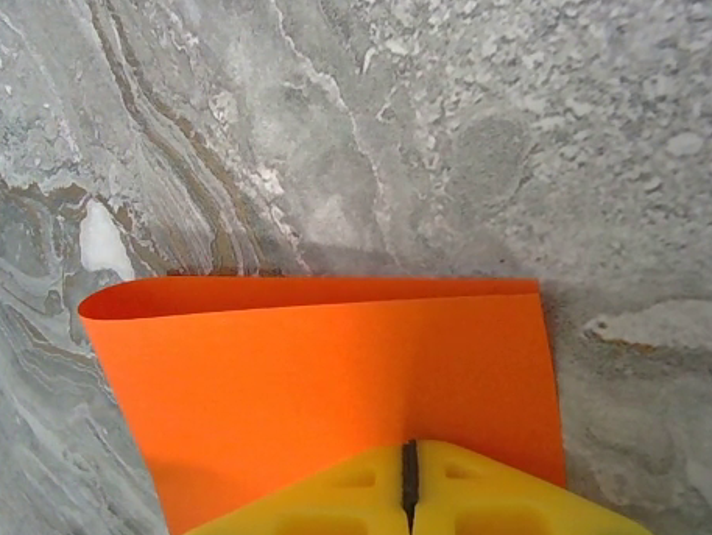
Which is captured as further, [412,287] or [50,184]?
[50,184]

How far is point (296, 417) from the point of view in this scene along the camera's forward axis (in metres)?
0.097

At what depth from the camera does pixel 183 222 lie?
120mm

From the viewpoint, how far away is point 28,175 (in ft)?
0.509

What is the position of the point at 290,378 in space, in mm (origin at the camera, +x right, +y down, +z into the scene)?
(-10, 17, 94)

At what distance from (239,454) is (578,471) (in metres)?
0.057

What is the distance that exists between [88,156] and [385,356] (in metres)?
0.089

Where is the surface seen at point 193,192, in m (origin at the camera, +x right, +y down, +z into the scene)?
(-0.030, -0.014, 0.116)

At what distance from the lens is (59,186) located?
5.76 inches

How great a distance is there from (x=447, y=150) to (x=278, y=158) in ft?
0.105

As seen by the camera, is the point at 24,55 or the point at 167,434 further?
the point at 24,55

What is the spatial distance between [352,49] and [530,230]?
0.036m

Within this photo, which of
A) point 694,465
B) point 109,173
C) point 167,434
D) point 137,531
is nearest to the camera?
point 694,465

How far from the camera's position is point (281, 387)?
95 mm

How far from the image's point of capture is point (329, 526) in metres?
0.073

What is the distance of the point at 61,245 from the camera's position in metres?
0.153

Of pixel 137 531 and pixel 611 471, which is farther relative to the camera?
pixel 137 531

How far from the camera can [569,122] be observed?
0.069 m

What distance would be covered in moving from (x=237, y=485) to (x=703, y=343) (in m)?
0.081

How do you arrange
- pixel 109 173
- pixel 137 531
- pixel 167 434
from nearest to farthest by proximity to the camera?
pixel 167 434 → pixel 109 173 → pixel 137 531

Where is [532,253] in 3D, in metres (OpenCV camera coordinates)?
(0.022, -0.002, 0.076)

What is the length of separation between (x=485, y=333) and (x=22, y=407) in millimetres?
167

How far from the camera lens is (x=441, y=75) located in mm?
78
